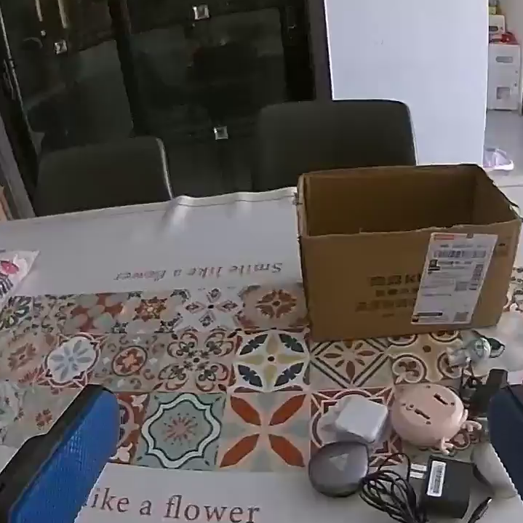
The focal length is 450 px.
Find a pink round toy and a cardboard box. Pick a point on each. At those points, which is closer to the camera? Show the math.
Pink round toy: pixel (427, 414), depth ≈ 37.5 cm
Cardboard box: pixel (387, 237), depth ≈ 42.9 cm
Depths: 37.5 < 42.9
Answer: pink round toy
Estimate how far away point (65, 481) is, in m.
0.077
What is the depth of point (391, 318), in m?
0.489
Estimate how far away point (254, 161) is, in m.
1.007
